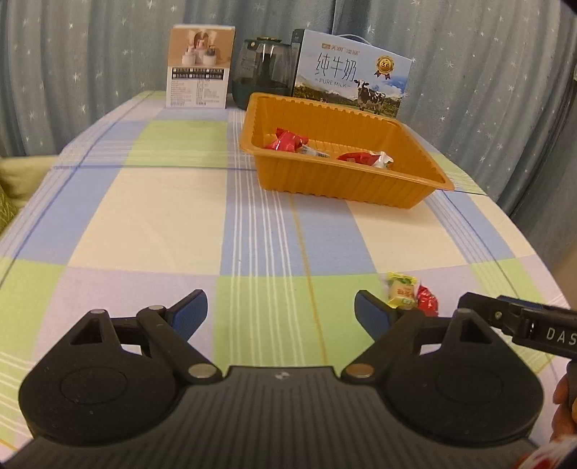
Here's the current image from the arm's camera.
Input: Which of point (183, 131) and the red-wrapped candy located at (427, 301) is at the greater distance from the camera? Format: JSON
Output: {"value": "point (183, 131)"}
Input: I'd like the distance from the camera to the beige product box located at (198, 68). In centimetres, please. Format: JSON
Output: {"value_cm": 46.8}
Input: What depth does the camera see the yellow-wrapped candy located at (400, 290) at? In centimetres, please. Format: JSON
Output: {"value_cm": 22.1}
